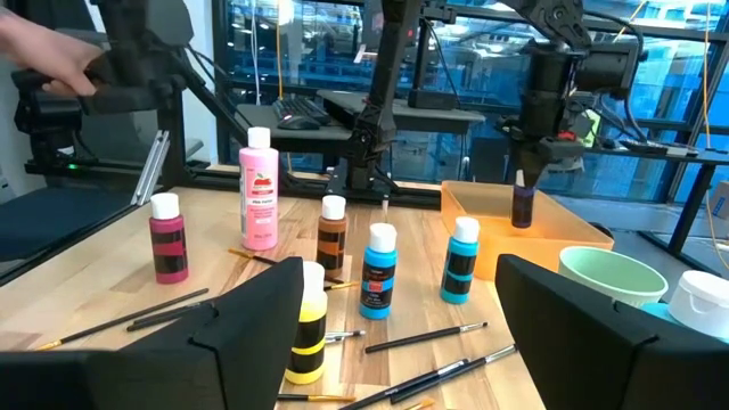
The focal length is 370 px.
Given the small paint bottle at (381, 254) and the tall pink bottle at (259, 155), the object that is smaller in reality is the small paint bottle.
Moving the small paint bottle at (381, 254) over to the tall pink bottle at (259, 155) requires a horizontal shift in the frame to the left.
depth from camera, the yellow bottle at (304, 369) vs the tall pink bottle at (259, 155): closer
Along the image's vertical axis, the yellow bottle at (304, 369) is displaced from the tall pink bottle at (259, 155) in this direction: down.
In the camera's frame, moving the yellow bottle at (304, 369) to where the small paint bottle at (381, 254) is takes 6.3 centimetres right, 8.4 centimetres up and 6.6 centimetres forward.
